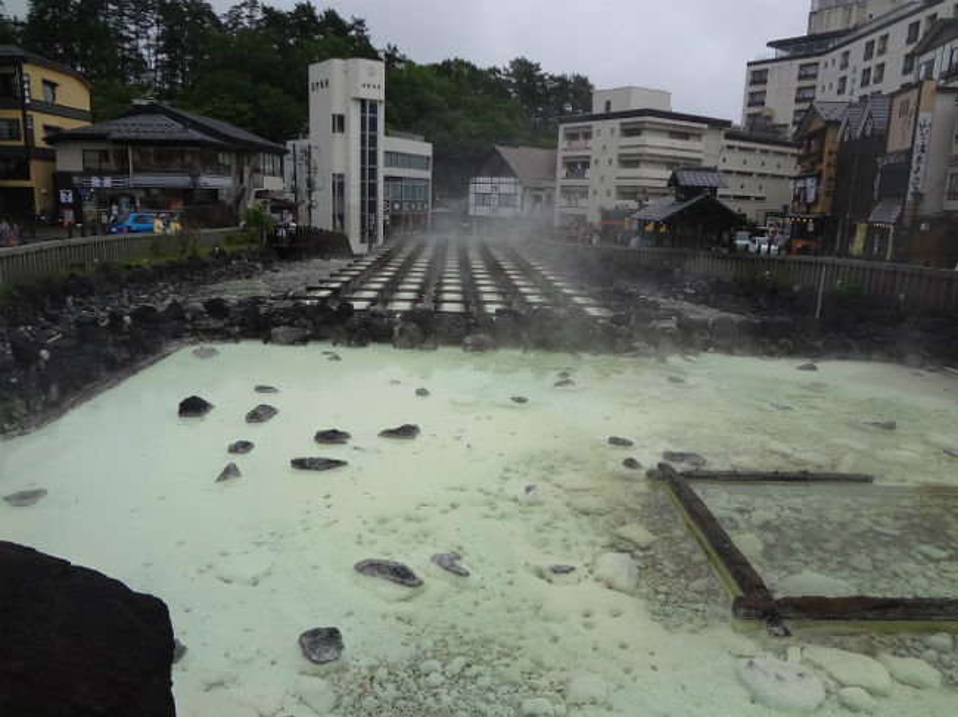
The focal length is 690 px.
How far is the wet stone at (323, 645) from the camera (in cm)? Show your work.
Endpoints: (298, 644), (344, 644)
Physical span: about 33.6 cm
Span in pixels = 344 - 298 = 46 px
Distance from the camera = focal length * physical span / span in pixels = 690 * 33.6 / 46 = 504.0 cm
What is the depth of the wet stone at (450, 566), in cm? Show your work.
Endpoints: (431, 556), (469, 572)
Physical span: about 37.8 cm
Span in pixels = sqrt((469 - 431)^2 + (572 - 556)^2) = 41 px
Distance from the camera = focal length * physical span / span in pixels = 690 * 37.8 / 41 = 636.1 cm
